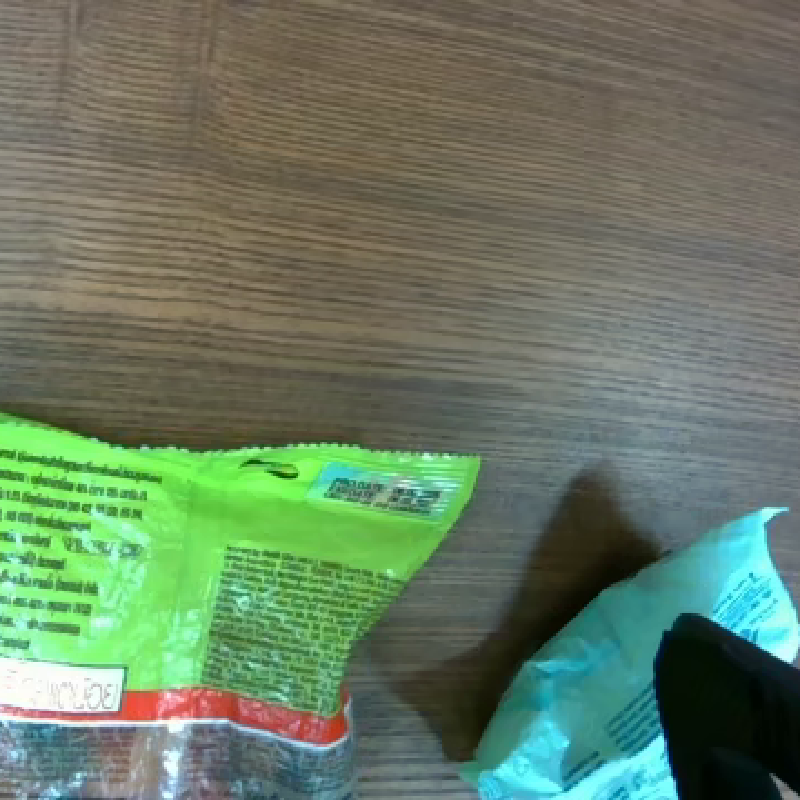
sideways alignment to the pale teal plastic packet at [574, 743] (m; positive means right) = +0.08
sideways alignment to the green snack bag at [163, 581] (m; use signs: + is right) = -0.03
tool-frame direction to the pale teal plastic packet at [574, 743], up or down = down
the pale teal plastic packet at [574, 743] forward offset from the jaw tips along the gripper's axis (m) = 0.08
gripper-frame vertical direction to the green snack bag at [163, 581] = down
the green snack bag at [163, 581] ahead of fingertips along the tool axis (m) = 0.07
